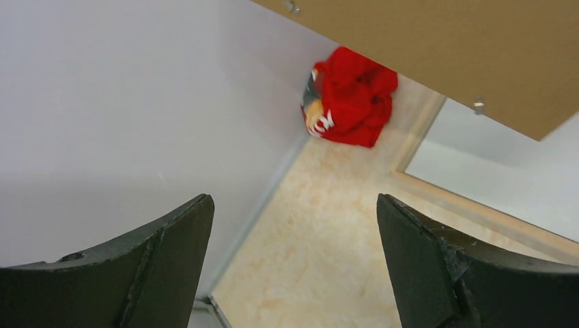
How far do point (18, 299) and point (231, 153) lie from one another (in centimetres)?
61.9

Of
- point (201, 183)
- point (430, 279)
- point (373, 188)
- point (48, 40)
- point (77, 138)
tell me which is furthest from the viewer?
point (201, 183)

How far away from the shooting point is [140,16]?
0.468 m

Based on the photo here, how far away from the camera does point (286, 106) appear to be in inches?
27.72

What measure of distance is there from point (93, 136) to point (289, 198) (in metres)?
0.402

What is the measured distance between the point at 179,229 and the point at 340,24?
0.307 m

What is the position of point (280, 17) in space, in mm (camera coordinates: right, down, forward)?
(-30, -308, 618)

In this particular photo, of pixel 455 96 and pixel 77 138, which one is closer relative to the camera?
pixel 455 96

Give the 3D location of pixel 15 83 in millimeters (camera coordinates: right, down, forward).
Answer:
(-389, -113, 407)

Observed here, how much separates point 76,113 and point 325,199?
1.542ft

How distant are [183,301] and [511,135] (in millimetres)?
532

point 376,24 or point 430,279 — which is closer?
point 430,279

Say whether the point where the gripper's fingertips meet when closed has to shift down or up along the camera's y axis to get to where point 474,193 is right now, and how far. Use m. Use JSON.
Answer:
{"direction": "down", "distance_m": 0.027}

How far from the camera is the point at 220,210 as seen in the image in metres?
0.689

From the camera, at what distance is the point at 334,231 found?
1.909 feet

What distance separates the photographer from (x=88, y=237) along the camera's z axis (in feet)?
1.748

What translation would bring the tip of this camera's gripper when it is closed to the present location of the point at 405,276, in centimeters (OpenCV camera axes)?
(4.2, 2.3, -3.8)

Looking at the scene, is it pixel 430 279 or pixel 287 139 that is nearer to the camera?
pixel 430 279

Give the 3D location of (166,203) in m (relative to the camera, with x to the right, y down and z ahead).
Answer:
(-0.263, 0.080, 0.603)

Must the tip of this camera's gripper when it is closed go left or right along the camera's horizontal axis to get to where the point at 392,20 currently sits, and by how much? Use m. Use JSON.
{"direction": "right", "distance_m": 0.102}

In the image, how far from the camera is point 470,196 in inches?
18.25

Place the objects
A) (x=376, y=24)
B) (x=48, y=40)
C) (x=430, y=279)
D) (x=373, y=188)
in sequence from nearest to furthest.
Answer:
1. (x=430, y=279)
2. (x=376, y=24)
3. (x=48, y=40)
4. (x=373, y=188)

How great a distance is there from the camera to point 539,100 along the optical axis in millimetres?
292

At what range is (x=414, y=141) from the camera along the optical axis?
1.823 ft

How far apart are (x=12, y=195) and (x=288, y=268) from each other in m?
0.481

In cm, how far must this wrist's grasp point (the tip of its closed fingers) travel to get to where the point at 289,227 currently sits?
52.0

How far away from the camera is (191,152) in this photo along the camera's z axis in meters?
0.599
